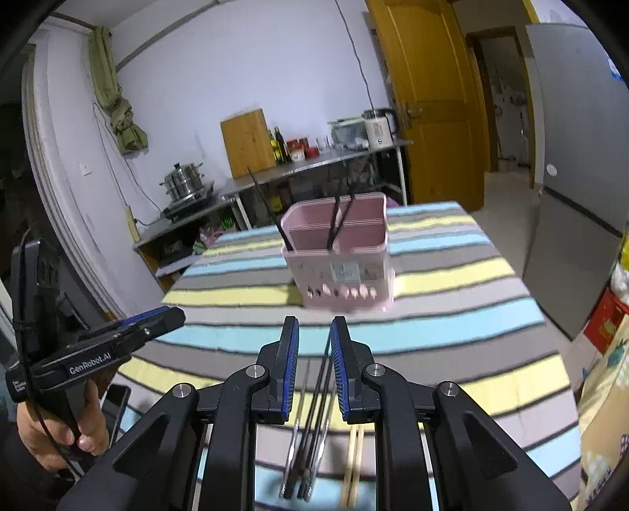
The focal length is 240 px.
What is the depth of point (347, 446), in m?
0.195
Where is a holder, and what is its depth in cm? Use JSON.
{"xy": [338, 256], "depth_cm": 30.5}
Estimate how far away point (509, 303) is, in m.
0.254
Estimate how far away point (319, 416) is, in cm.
23.2
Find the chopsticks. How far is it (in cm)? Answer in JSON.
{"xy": [315, 444], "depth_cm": 20.5}
